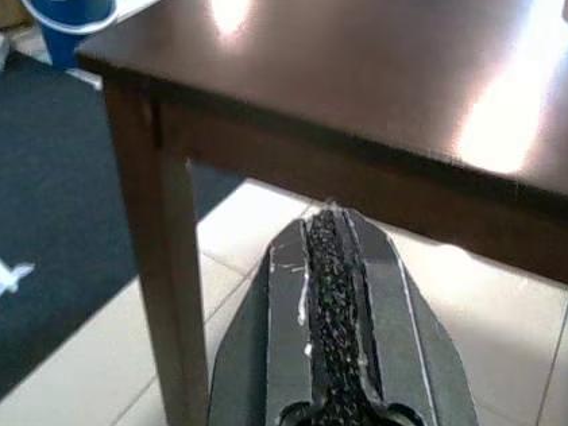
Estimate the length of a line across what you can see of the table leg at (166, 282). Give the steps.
Actual size ≈ 5.3 cm
Edges: (141, 287), (198, 276)
Apparent size = √((198 - 141)² + (287 - 276)²) = 58 px
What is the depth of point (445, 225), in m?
0.304
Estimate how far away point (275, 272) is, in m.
0.085
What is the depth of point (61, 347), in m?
0.973
